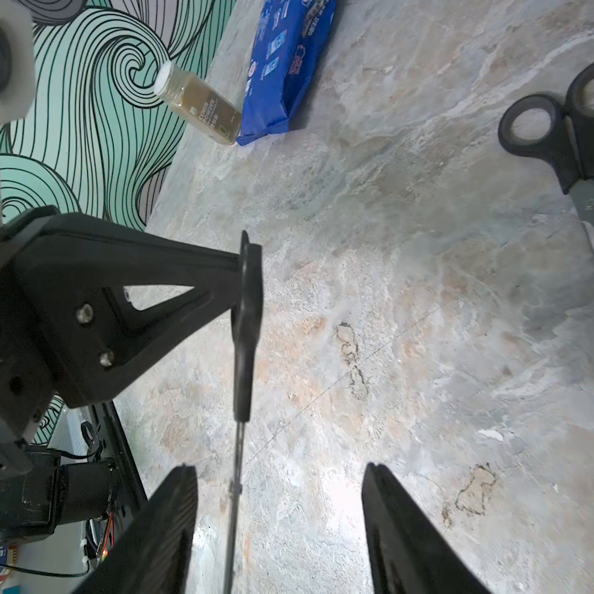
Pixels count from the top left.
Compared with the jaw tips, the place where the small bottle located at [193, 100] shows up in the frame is higher.
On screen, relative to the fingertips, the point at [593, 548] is lower.
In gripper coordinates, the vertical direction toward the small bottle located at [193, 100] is up.
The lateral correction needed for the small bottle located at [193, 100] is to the left.
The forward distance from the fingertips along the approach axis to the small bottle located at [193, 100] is 38 cm.
